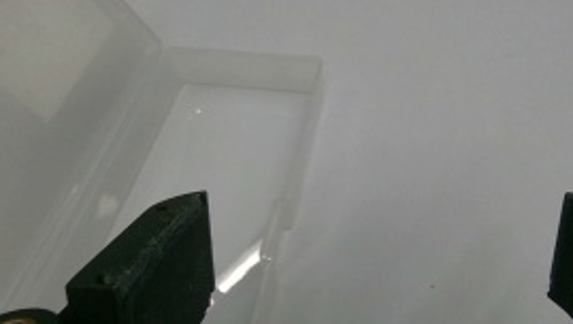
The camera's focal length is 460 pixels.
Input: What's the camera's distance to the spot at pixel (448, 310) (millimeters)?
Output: 146 millimeters
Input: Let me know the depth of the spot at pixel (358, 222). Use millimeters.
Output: 172 millimeters
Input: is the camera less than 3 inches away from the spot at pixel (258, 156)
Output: nope
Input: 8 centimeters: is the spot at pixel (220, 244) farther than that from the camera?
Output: yep
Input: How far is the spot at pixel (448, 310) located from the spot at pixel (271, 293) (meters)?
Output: 0.061 meters
